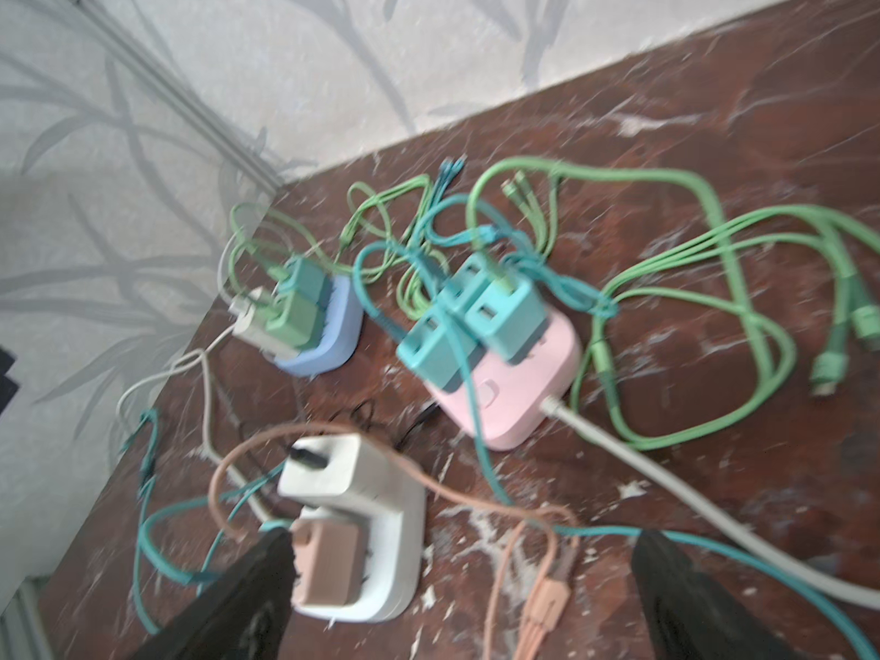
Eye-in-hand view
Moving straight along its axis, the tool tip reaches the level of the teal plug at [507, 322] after 13 cm.
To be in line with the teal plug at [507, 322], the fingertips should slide 3 cm right.
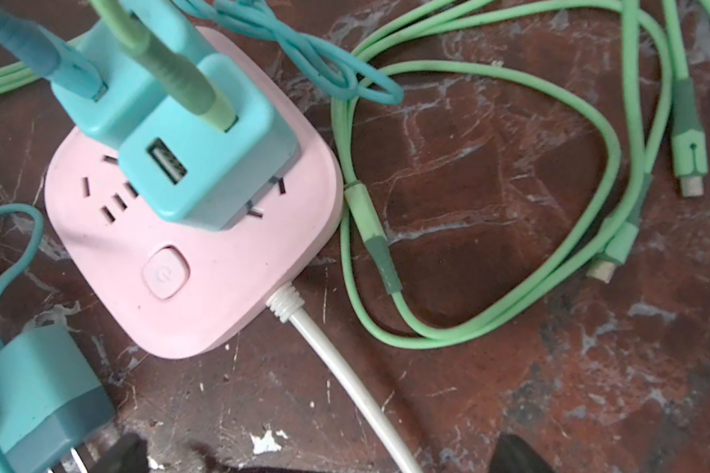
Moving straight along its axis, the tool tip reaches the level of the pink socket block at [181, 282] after 7 cm.
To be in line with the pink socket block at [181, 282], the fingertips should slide 5 cm left.
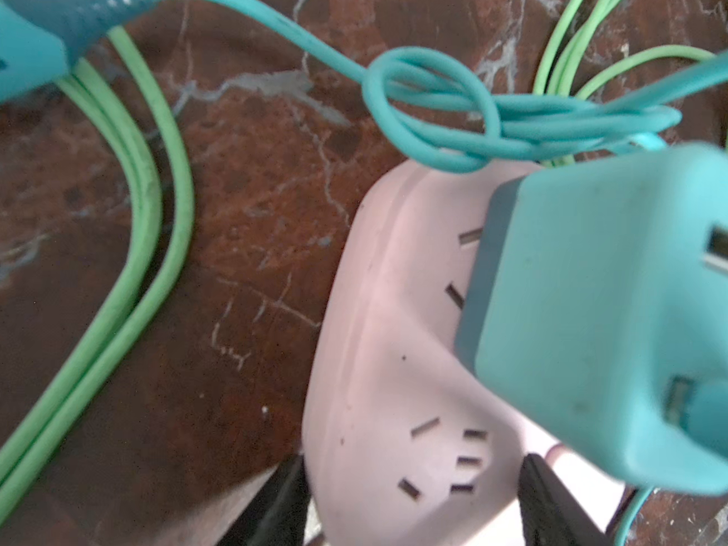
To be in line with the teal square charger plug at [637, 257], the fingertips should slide 3 cm right.
